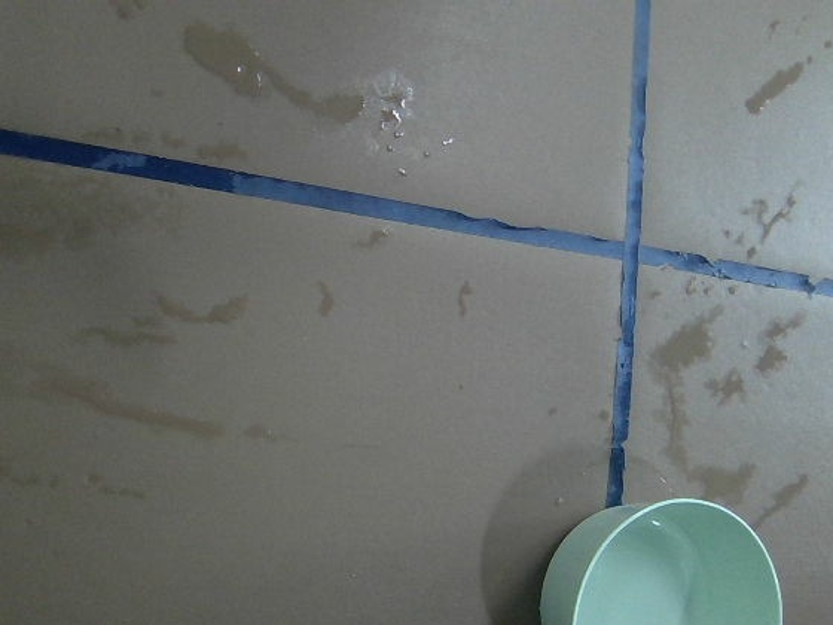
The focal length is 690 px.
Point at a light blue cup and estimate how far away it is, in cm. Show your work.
Position in the image: (662, 621)
Edge pixels: (542, 606), (780, 606)
Apparent size = 780 - 542 = 238 px
Actual size ≈ 11.8 cm
Distance from the camera = focal length × actual size / apparent size = 690 × 11.8 / 238 = 34.2 cm
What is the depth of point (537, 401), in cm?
35.0
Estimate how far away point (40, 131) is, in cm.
28.5
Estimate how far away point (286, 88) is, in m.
0.316
